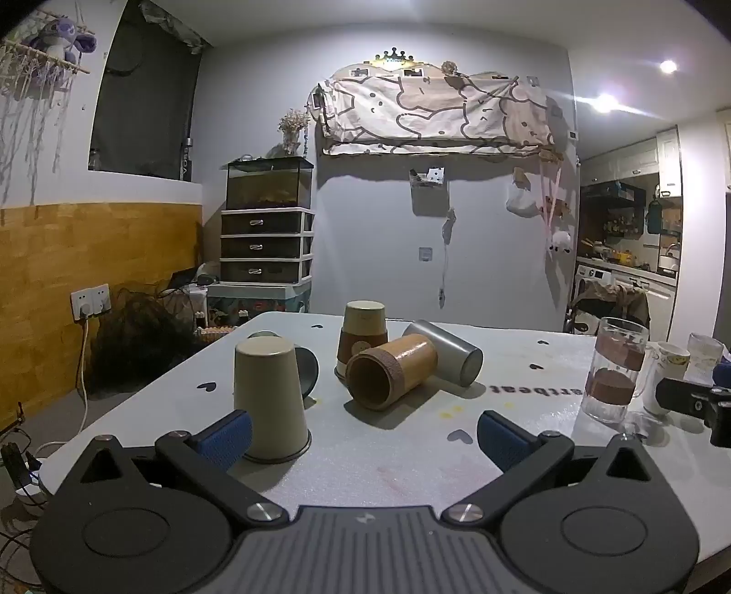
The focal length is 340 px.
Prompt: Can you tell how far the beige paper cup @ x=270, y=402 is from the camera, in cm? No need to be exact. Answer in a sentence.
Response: Relative to the camera, the beige paper cup @ x=270, y=402 sits at a depth of 28cm.

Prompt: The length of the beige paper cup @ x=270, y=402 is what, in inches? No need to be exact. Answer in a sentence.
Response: The actual length of the beige paper cup @ x=270, y=402 is close to 5in.

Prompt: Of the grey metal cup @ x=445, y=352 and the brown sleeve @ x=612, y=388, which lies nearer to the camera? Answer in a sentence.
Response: Between the grey metal cup @ x=445, y=352 and the brown sleeve @ x=612, y=388, the lens is nearest to the brown sleeve.

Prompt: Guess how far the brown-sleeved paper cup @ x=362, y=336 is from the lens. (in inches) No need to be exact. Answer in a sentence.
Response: The distance from the camera to the brown-sleeved paper cup @ x=362, y=336 is 18in.

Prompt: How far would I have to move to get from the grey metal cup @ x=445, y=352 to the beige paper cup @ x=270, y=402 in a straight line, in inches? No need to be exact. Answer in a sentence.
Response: A string stretched from the grey metal cup @ x=445, y=352 to the beige paper cup @ x=270, y=402 would measure 10in.

